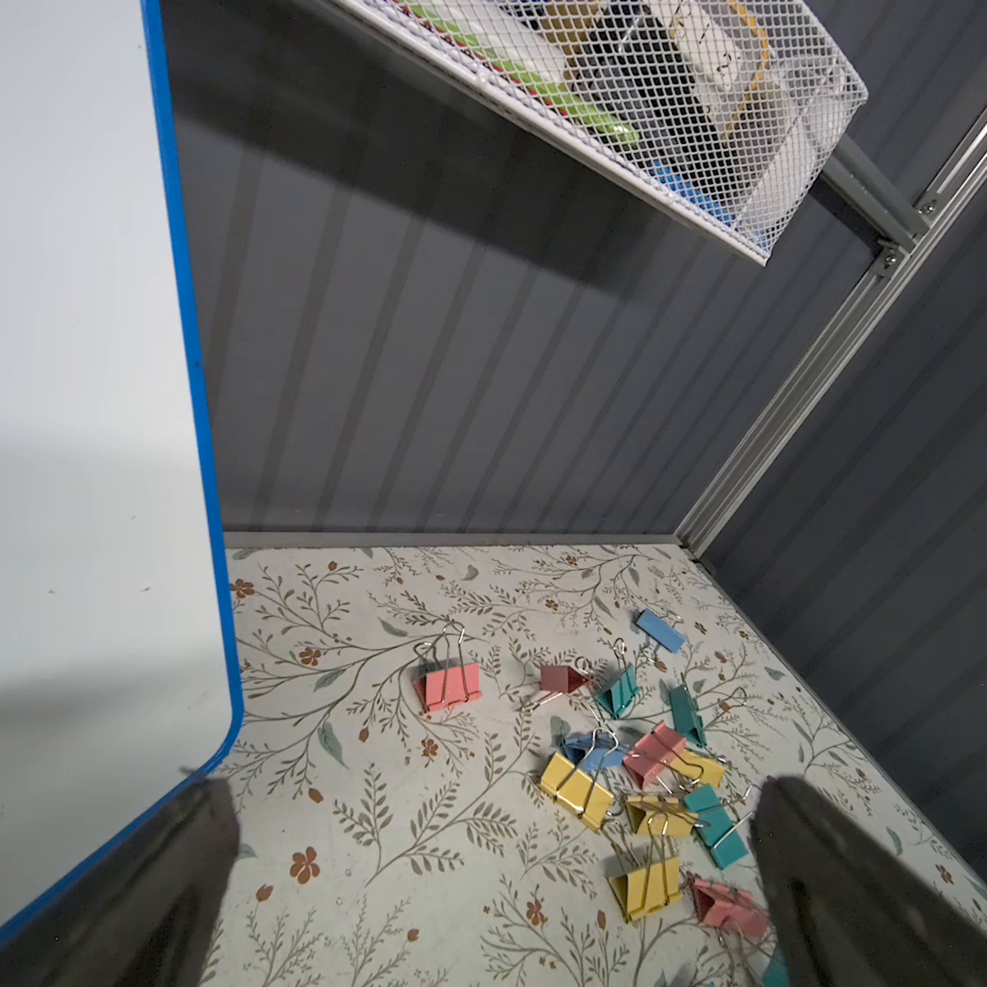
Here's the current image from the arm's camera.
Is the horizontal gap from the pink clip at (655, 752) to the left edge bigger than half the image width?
yes
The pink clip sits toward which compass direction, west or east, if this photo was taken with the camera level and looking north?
east
